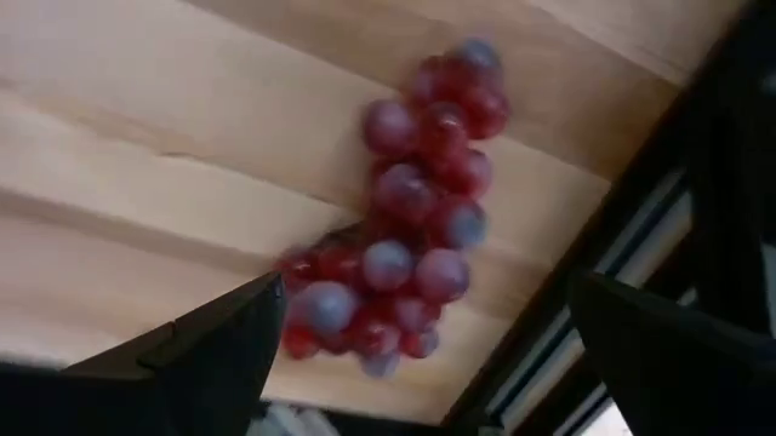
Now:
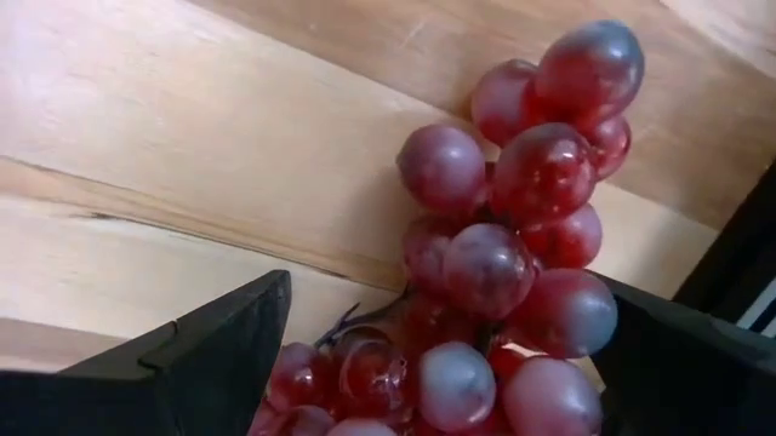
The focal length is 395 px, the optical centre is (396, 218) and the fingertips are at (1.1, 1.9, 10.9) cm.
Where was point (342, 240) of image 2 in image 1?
[329, 176]
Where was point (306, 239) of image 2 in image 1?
[305, 176]
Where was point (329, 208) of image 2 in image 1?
[320, 155]
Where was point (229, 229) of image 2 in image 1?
[255, 166]
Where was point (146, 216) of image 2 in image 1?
[202, 156]
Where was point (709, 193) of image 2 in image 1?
[599, 150]
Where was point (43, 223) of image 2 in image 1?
[137, 157]
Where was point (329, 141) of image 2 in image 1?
[318, 110]
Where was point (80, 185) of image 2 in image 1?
[158, 134]
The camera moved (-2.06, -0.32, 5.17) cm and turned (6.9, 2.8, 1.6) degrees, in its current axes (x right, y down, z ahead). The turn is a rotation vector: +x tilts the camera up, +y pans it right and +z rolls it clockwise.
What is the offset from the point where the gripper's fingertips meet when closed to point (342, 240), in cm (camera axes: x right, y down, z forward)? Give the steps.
In image 1: (329, 176)
Lens distortion: small
Without the rotation = (329, 176) rotated by (-6.9, -2.8, -1.6) degrees = (309, 226)
Parallax in x = 309 − 342 = -33 px
Pixels from centre = 309 − 396 = -87 px
Depth = (focal length × move right − pixels from centre × move ahead) / parallax = (395 × (-2.06) − (-87) × 5.17) / (-33) = (-813.7 − (-449.79)) / (-33) = -363.91 / (-33) = 11.0 cm
Right of the camera = (x − centre x) × depth / focal length = (342 − 396) × 11.0 / 395 = -1.5 cm
Down from the camera = (y − centre y) × depth / focal length = (240 − 218) × 11.0 / 395 = 0.6 cm
Offset = (right, down, depth) − fingertips = (-1.5, 0.6, 11.0) − (1.1, 1.9, 10.9) = (-2.6, -1.3, 0.1) cm
Would the fingertips close on that exact spot? maybe
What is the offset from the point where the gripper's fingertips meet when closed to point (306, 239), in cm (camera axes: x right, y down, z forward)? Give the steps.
In image 1: (305, 176)
Lens distortion: small
Without the rotation = (305, 176) rotated by (-6.9, -2.8, -1.6) degrees = (284, 226)
Parallax in x = 284 − 306 = -22 px
Pixels from centre = 284 − 396 = -112 px
Depth = (focal length × move right − pixels from centre × move ahead) / parallax = (395 × (-2.06) − (-112) × 5.17) / (-22) = (-813.7 − (-579.04)) / (-22) = -234.66 / (-22) = 10.7 cm
Right of the camera = (x − centre x) × depth / focal length = (306 − 396) × 10.7 / 395 = -2.4 cm
Down from the camera = (y − centre y) × depth / focal length = (239 − 218) × 10.7 / 395 = 0.6 cm
Offset = (right, down, depth) − fingertips = (-2.4, 0.6, 10.7) − (1.1, 1.9, 10.9) = (-3.5, -1.3, -0.2) cm
Would the fingertips close on that exact spot? maybe
